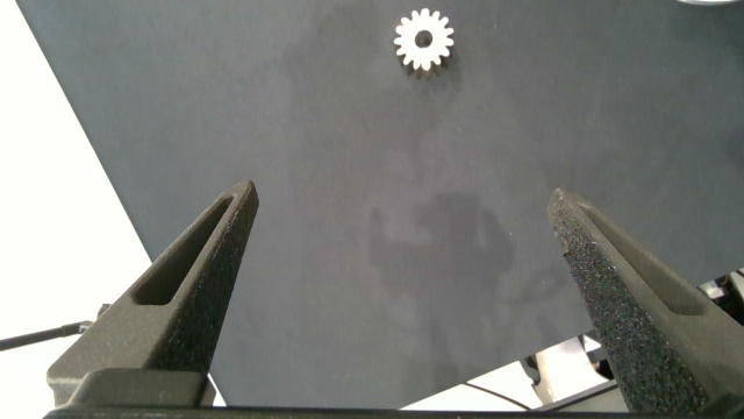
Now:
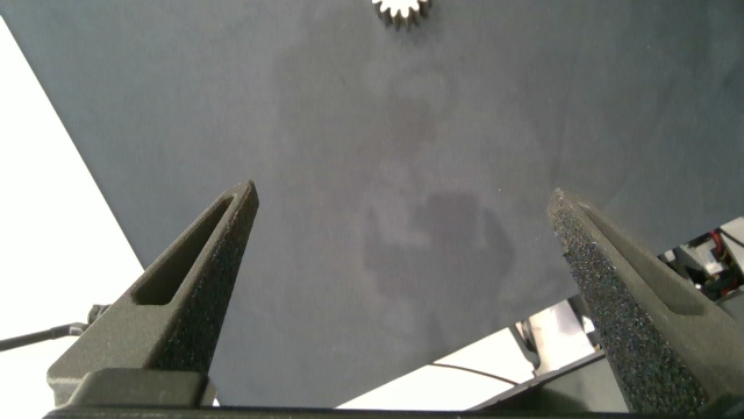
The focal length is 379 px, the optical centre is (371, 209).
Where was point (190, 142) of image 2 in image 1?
[215, 175]
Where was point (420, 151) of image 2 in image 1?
[436, 194]
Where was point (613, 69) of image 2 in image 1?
[623, 124]
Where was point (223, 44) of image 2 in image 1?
[250, 83]
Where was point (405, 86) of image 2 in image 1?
[423, 132]
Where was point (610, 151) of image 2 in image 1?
[618, 202]
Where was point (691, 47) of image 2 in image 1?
[698, 107]
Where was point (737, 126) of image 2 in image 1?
[740, 184]
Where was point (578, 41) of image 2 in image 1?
[591, 96]
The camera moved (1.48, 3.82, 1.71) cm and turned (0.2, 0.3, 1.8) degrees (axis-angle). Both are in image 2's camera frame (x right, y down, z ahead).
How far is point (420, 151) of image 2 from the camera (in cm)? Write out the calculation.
In image 1: (436, 194)
Lens distortion: small
Without the rotation = (436, 194) rotated by (-0.2, -0.3, -1.8) degrees = (433, 193)
Parallax in y = 193 - 151 = 42 px
Pixels from centre = 193 - 209 = -16 px
Depth = (focal length * move down - pixels from centre * move ahead) / parallax = (379 * 3.82 - (-16) * 1.71) / 42 = (1447.78 - (-27.36)) / 42 = 1475.14 / 42 = 35.1 cm
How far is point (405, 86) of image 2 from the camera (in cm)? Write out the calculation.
In image 1: (423, 132)
Lens distortion: small
Without the rotation = (423, 132) rotated by (-0.2, -0.3, -1.8) degrees = (419, 132)
Parallax in y = 132 - 86 = 46 px
Pixels from centre = 132 - 209 = -77 px
Depth = (focal length * move down - pixels from centre * move ahead) / parallax = (379 * 3.82 - (-77) * 1.71) / 46 = (1447.78 - (-131.67)) / 46 = 1579.45 / 46 = 34.3 cm
